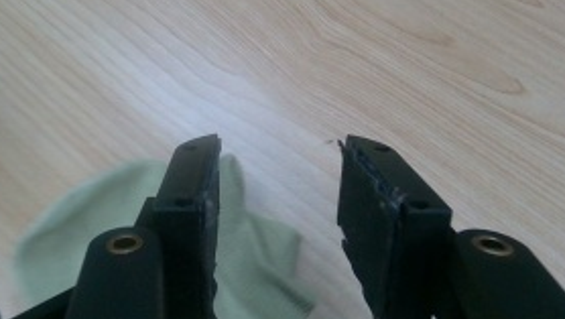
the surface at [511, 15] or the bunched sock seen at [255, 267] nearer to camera The bunched sock seen at [255, 267]
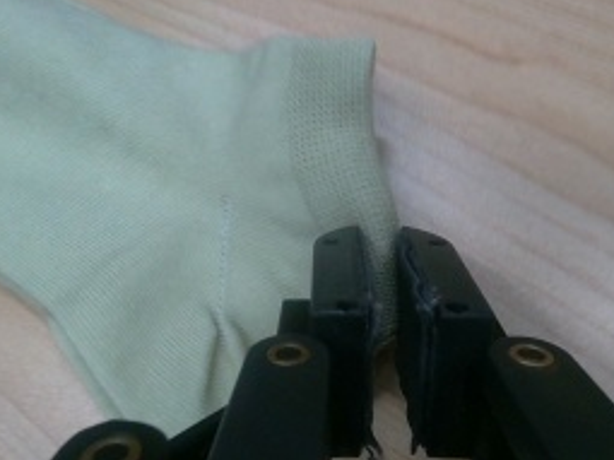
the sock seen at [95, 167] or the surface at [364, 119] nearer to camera The surface at [364, 119]
